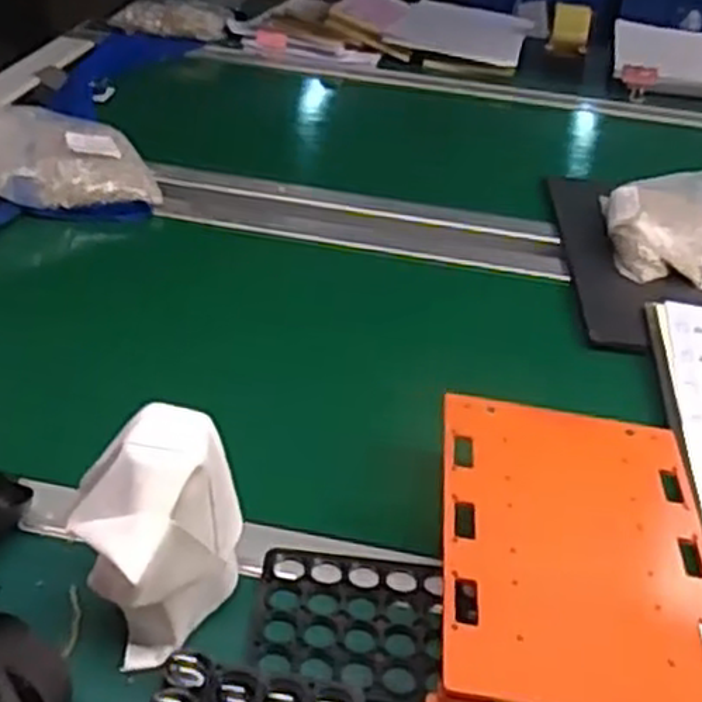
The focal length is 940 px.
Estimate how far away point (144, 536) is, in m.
0.476
